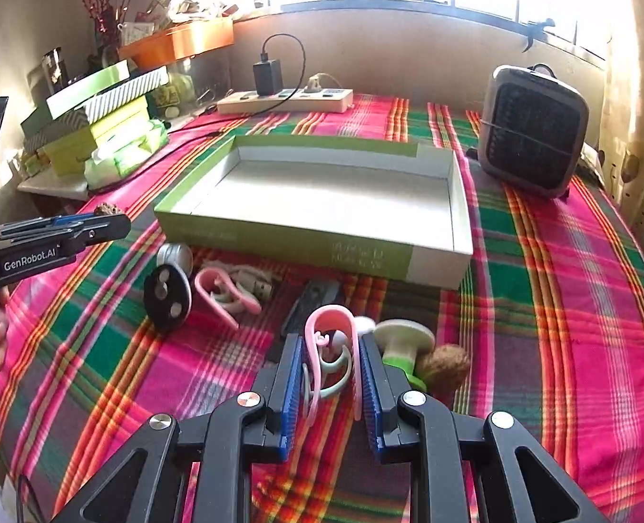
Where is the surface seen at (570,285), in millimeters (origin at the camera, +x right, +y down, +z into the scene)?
(205, 18, 178)

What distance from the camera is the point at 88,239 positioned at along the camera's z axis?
0.145m

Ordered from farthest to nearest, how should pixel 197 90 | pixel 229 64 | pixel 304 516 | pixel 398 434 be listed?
1. pixel 229 64
2. pixel 197 90
3. pixel 304 516
4. pixel 398 434

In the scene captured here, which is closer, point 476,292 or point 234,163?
point 476,292

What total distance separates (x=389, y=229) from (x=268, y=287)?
0.107m

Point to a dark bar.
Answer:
(312, 302)

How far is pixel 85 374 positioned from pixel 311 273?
0.627 feet

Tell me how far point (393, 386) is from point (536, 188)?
0.296 meters

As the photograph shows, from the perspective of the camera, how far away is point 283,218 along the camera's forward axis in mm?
248

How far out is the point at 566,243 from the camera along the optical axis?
0.689ft

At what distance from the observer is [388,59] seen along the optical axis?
1.672ft

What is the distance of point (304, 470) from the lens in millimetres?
117

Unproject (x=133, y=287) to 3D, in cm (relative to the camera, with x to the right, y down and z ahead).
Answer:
(-15.7, 2.1, 20.7)

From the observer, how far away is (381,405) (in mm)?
74

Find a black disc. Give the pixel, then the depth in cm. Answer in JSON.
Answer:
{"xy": [168, 300], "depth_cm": 17.5}

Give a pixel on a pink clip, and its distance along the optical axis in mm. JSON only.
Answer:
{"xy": [326, 326], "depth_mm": 123}

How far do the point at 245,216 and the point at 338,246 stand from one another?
110 mm

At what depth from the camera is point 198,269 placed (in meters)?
0.216

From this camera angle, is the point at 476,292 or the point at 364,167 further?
the point at 364,167

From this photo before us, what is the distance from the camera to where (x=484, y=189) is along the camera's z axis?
26.9 centimetres

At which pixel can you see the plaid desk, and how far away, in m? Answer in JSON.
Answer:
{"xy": [567, 311], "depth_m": 0.162}
